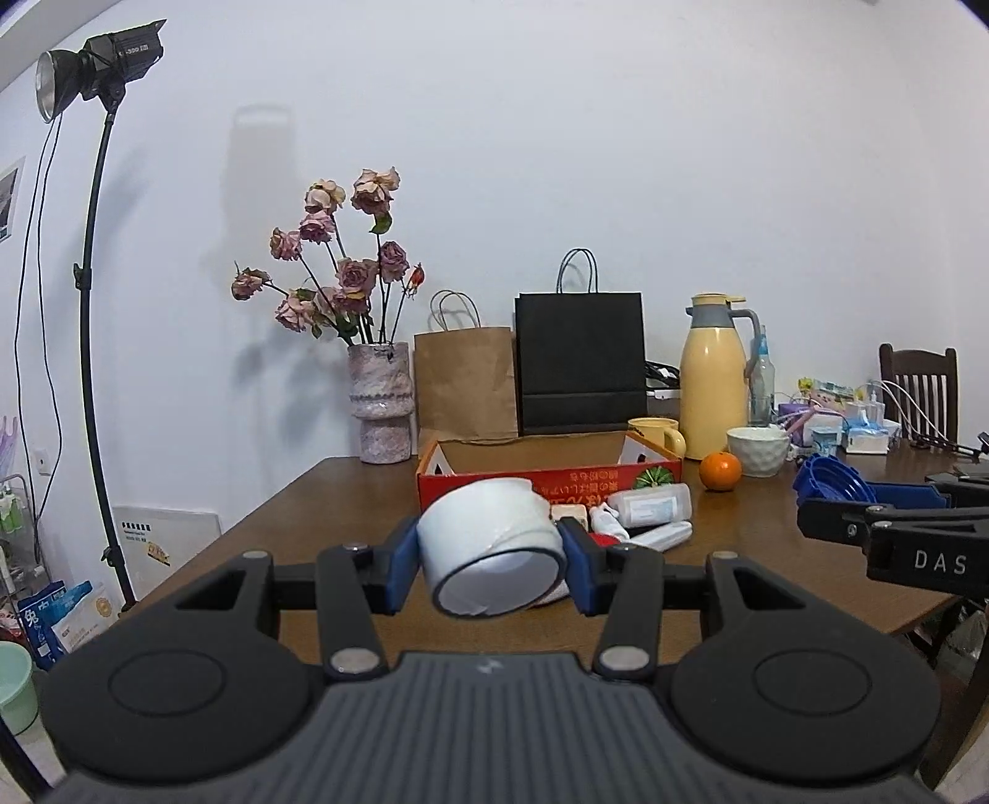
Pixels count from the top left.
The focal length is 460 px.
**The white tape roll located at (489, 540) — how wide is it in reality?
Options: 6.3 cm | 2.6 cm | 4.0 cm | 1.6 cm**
4.0 cm

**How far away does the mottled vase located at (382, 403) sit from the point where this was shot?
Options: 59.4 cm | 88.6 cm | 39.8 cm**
88.6 cm

